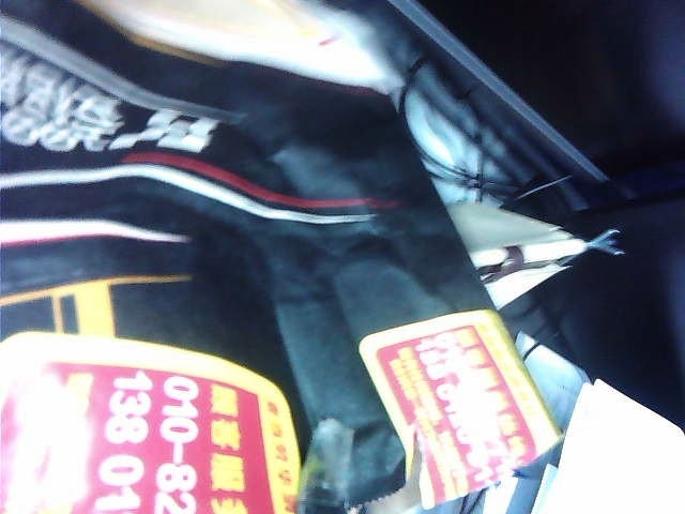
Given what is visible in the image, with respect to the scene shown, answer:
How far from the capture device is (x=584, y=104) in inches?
14.57

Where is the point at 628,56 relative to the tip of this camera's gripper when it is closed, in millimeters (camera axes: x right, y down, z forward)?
(193, -168, 225)

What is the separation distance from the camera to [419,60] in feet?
1.573

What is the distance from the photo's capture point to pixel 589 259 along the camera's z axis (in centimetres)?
44.7

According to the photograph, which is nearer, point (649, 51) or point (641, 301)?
point (649, 51)

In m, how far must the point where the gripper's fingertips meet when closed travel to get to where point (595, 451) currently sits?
0.398

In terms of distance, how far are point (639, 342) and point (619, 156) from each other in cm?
18.1

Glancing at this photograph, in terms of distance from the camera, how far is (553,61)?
34.6cm

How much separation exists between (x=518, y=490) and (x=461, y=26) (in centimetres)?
36.7

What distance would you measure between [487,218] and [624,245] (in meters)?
0.113

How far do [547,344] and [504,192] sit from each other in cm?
17.6

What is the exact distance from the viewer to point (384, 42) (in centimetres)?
45.9

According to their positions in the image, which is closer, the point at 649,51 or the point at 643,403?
the point at 649,51

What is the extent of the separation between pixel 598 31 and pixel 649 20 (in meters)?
0.029

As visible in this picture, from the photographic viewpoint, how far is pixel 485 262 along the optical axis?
1.130 ft

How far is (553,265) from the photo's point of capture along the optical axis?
397mm

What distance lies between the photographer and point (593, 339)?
50.3cm

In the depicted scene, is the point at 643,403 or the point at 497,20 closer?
the point at 497,20

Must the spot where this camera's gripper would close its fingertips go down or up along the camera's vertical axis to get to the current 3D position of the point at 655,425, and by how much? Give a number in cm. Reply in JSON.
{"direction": "down", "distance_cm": 11.9}

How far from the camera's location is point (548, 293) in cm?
51.5

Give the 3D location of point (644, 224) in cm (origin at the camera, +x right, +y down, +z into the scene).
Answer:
(23.5, -2.5, 38.9)

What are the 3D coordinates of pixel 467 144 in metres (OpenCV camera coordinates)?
(0.125, -0.118, 0.514)

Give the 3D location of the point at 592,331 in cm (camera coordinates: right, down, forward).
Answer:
(24.8, 7.7, 49.7)

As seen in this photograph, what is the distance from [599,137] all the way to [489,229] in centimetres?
11.3
